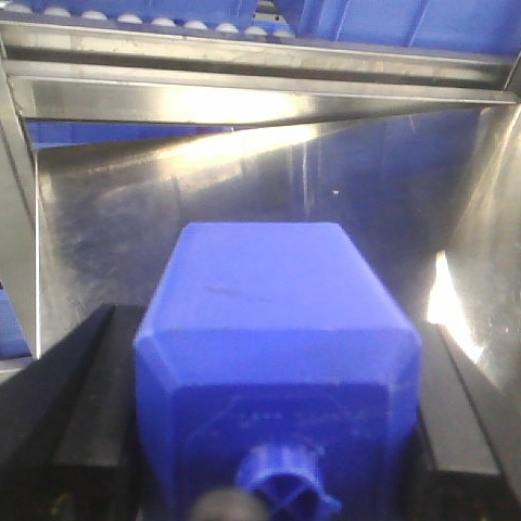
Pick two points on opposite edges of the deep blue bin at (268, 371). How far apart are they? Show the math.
Physical size ≈ 4.0 cm
Edges: (137, 371), (418, 371)
Apparent size = 418 - 137 = 281 px
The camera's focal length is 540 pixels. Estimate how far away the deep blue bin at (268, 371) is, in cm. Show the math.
Depth = focal length · physical size / apparent size = 540 · 4.0 / 281 = 7.7 cm
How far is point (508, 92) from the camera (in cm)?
66.1
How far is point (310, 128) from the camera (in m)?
0.574
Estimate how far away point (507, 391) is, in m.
0.365
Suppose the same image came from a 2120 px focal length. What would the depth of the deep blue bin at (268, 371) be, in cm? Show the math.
Depth = focal length · physical size / apparent size = 2120 · 4.0 / 281 = 30.2 cm
